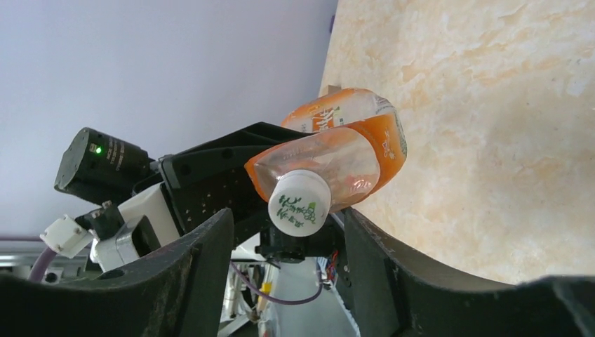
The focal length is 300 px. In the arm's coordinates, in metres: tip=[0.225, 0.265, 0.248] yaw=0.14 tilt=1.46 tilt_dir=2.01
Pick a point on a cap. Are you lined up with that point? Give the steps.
Cap: at (300, 196)
Going straight down, the gripper lands at: (289, 212)
Gap right in the picture ≈ 0.008 m
Gap up in the picture ≈ 0.006 m
Picture right, in the arm's axes = (cos(yaw), sin(yaw)) = (cos(0.14), sin(0.14)) = (0.990, 0.140)
Picture up, in the arm's axes = (-sin(yaw), cos(yaw)) = (-0.140, 0.990)
Move = gap right × picture right + gap up × picture up = 0.008 × (0.990, 0.140) + 0.006 × (-0.140, 0.990) = (0.007, 0.007) m
New position = tip + move = (0.225, 0.265) + (0.007, 0.007) = (0.232, 0.272) m
Distance to move = √(0.007² + 0.007²) = 0.010 m
Lined up (within 0.02 m)? 0.010 < 0.02, so yes
